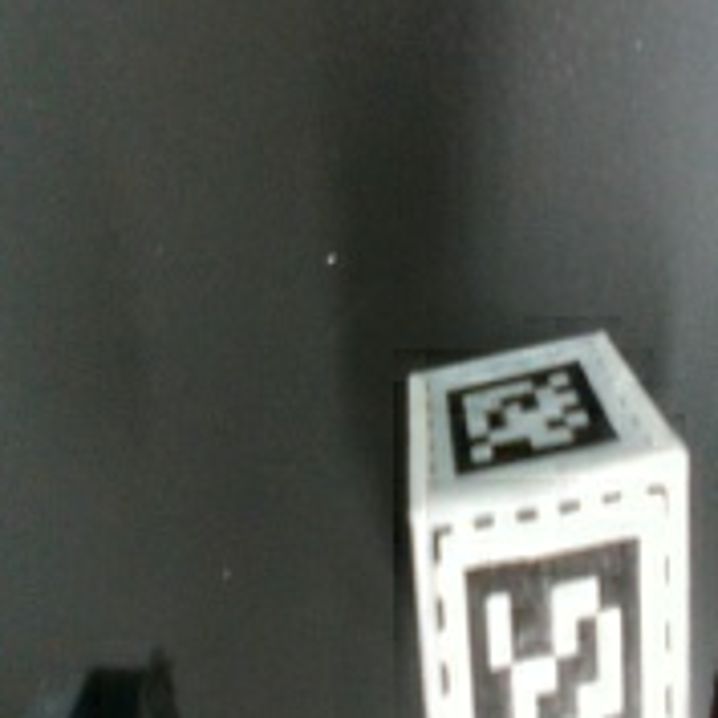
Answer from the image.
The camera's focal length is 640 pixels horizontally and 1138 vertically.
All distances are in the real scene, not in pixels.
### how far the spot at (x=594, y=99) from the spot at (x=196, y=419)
6.7 cm

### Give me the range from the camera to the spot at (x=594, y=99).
9.2 cm

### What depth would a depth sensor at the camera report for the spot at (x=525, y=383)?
9.0 cm

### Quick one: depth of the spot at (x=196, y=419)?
10.5 cm

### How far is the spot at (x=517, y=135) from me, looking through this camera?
9.4 cm

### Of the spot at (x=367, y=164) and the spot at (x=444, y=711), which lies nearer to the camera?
The spot at (x=444, y=711)

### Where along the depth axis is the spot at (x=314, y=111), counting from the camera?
9.6 cm

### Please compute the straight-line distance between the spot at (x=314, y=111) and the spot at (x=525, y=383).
3.8 cm

